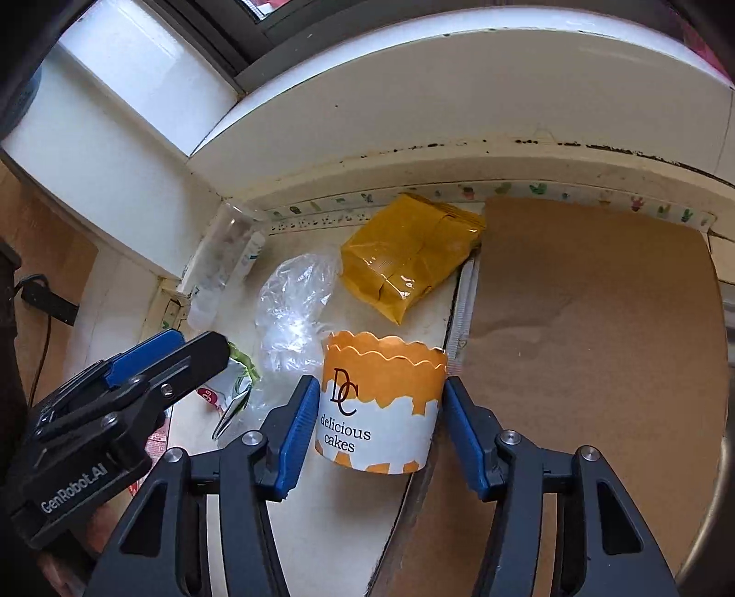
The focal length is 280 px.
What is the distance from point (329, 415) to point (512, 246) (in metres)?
0.123

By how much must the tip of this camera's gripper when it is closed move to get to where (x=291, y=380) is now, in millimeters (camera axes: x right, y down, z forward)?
(-45, -2, 13)

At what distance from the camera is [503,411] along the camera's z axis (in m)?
0.112

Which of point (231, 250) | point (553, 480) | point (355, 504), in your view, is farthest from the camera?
point (231, 250)

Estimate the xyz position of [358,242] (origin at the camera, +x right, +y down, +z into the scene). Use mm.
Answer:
(-10, -41, 161)

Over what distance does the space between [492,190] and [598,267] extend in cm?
7.9

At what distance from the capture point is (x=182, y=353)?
107 millimetres

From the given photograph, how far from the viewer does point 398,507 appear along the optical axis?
119 millimetres

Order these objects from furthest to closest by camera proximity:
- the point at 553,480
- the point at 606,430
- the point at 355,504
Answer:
1. the point at 355,504
2. the point at 606,430
3. the point at 553,480

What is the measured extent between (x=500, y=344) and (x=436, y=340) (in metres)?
0.034

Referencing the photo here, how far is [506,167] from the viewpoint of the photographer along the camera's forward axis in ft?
0.453

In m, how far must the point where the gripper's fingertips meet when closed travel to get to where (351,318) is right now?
0.057

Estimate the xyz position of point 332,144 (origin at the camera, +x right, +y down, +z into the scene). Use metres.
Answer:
(-0.030, -0.117, 0.171)

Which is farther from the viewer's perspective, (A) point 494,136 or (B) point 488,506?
(A) point 494,136

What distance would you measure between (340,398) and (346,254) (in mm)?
92

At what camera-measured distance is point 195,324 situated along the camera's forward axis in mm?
242

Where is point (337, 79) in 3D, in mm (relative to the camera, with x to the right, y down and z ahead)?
(-22, -135, 122)

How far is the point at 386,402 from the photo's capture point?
93 millimetres

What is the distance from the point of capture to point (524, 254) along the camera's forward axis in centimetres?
13.4

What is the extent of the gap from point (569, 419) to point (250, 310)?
0.754 feet

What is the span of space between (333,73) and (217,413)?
25.3 centimetres

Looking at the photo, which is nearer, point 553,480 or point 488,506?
point 553,480

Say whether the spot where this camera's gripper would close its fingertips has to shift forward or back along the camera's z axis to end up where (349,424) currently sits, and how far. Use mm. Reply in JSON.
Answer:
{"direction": "back", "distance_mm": 35}

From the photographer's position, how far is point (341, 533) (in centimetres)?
12.3

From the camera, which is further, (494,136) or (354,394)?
(494,136)

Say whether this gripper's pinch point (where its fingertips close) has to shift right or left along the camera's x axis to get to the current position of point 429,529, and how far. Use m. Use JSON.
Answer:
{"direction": "right", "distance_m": 0.024}

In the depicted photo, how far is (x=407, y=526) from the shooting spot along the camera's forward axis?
0.111 meters
